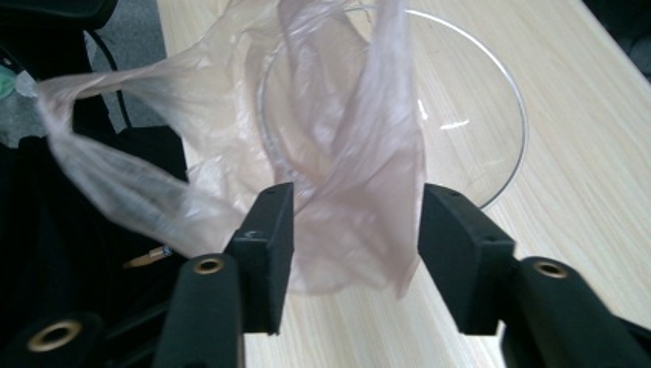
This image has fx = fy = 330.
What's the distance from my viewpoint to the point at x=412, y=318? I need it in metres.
Around 0.306 metres.
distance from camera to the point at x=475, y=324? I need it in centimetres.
Looks like 7.6 centimetres.
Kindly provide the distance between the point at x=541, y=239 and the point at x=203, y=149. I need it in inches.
Approximately 14.3 inches.
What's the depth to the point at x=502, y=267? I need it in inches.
2.8 inches or so.
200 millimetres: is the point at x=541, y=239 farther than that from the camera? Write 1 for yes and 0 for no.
1
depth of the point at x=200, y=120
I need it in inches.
Close to 13.9 inches.
